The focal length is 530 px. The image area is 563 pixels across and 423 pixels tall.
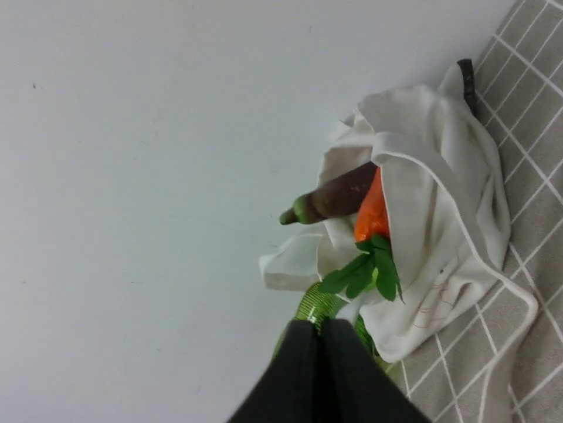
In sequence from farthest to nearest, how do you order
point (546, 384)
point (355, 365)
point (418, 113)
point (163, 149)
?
point (163, 149)
point (418, 113)
point (546, 384)
point (355, 365)

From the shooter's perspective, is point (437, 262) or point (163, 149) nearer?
point (437, 262)

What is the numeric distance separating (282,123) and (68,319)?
1.204ft

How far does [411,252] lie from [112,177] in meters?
0.337

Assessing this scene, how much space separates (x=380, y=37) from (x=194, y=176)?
238mm

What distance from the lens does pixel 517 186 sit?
41.8cm

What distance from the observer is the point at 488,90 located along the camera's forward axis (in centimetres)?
51.3

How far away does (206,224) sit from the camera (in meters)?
0.612

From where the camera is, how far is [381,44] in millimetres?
516

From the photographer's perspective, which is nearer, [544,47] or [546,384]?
[546,384]

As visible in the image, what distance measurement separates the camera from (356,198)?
491 mm

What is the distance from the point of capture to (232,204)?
1.969 feet

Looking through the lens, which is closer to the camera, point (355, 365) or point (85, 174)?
point (355, 365)

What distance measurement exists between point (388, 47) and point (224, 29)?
159 millimetres

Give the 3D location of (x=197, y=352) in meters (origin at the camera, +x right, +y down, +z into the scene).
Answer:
(-0.113, 0.189, 0.715)

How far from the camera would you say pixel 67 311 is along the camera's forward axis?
0.658 metres

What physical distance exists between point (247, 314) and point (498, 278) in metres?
0.378

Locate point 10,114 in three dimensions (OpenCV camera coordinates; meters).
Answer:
(-0.264, -0.095, 0.526)

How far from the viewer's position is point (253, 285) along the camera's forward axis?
664 mm

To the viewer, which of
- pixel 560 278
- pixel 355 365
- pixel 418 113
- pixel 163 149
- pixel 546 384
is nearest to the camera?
pixel 355 365

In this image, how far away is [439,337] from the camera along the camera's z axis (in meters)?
0.430

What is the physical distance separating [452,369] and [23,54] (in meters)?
0.509

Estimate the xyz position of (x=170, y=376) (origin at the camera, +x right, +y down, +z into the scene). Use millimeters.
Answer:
(-152, 227, 735)
